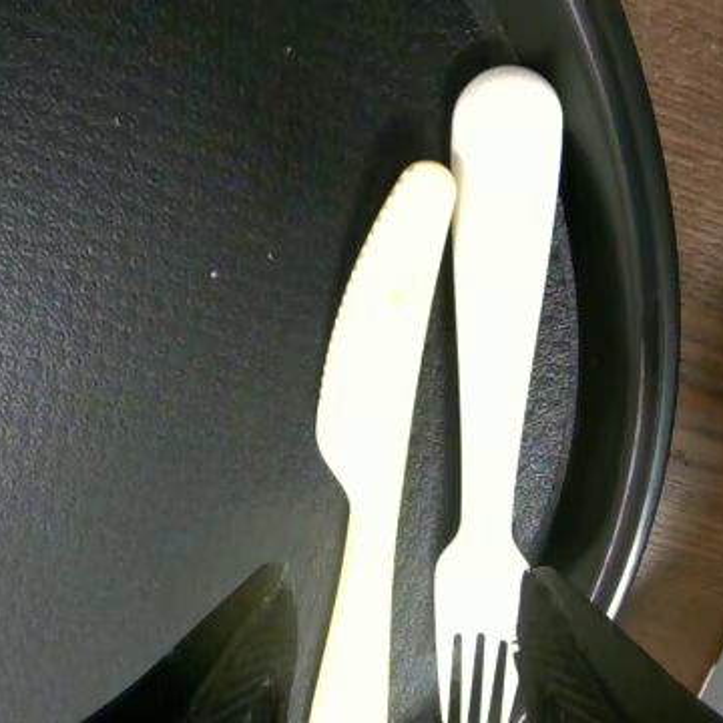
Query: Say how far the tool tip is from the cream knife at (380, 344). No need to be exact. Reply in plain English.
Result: The cream knife is 63 millimetres away.
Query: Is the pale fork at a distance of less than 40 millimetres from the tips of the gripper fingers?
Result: no
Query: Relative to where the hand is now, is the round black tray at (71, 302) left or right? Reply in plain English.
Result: I'd say left.
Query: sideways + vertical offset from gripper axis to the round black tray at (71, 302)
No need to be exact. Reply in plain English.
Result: It's 76 millimetres to the left and 22 millimetres up.
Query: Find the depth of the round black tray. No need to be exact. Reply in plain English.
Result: 147 millimetres from the camera.
